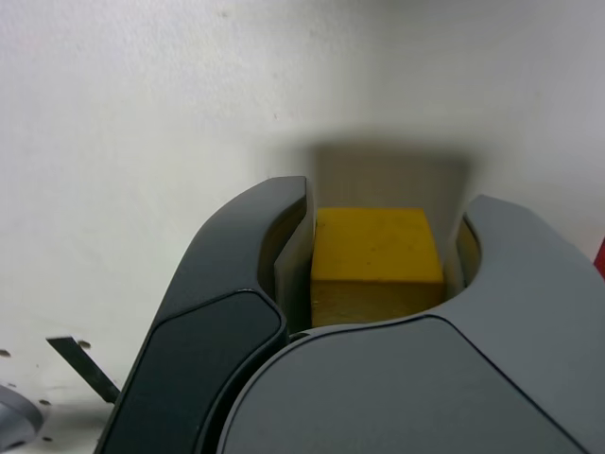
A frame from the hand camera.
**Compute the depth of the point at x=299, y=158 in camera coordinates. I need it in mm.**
Looking through the camera, the point at x=299, y=158 is about 162 mm away.

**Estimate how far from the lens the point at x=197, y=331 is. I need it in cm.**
From where the picture was taken, the point at x=197, y=331 is about 6.9 cm away.

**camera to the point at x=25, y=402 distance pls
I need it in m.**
In camera coordinates, the point at x=25, y=402 has a depth of 0.294 m.

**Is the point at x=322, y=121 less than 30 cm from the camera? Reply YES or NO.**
YES

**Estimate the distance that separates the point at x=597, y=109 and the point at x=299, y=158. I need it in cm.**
Taking depth into account, the point at x=597, y=109 and the point at x=299, y=158 are 12.1 cm apart.

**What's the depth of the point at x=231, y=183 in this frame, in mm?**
Looking through the camera, the point at x=231, y=183 is about 171 mm away.

